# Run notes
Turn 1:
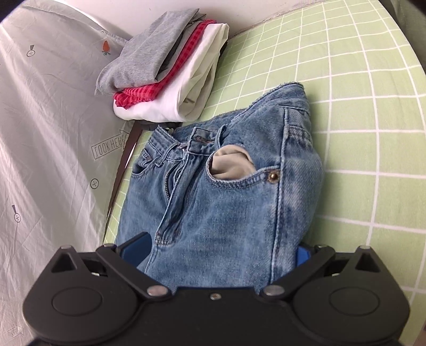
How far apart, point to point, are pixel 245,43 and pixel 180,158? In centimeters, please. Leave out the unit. 28.4
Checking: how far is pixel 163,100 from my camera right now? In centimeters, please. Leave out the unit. 30.4
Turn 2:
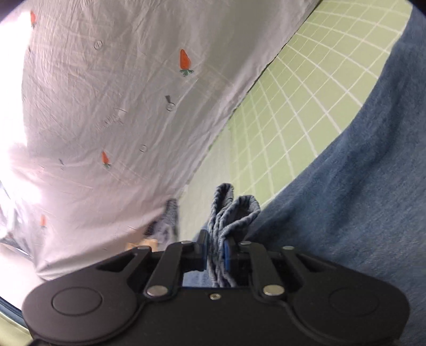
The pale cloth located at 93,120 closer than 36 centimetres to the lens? nope
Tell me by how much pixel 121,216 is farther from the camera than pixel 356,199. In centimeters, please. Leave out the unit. 63.4
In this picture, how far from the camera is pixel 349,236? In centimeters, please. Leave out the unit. 11.9
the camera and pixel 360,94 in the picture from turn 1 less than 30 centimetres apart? yep
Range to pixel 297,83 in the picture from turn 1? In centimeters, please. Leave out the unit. 16.3
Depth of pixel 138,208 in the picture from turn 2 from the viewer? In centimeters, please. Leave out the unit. 75.9
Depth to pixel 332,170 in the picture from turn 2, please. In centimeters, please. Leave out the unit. 13.7
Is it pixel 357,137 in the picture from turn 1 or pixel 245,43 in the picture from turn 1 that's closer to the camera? pixel 357,137 in the picture from turn 1
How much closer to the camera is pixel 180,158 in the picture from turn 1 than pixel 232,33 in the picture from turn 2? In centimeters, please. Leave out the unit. 7.8
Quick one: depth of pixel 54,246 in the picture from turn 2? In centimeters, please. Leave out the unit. 62.1
